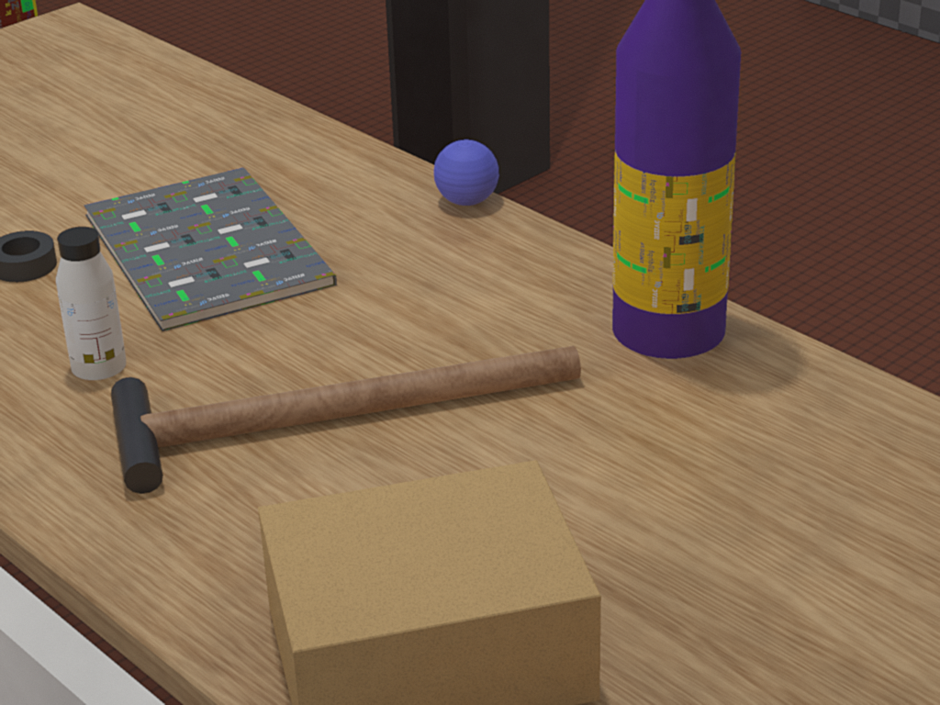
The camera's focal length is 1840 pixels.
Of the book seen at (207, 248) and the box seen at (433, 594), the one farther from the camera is the book.
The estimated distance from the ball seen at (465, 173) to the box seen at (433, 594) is 2.0 ft.
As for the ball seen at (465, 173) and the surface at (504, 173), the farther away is the surface at (504, 173).
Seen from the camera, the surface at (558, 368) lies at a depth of 4.4 ft.
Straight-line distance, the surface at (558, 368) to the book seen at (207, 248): 1.2 ft.
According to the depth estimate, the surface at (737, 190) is 10.7 ft from the camera.
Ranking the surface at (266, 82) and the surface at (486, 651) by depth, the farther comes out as the surface at (266, 82).
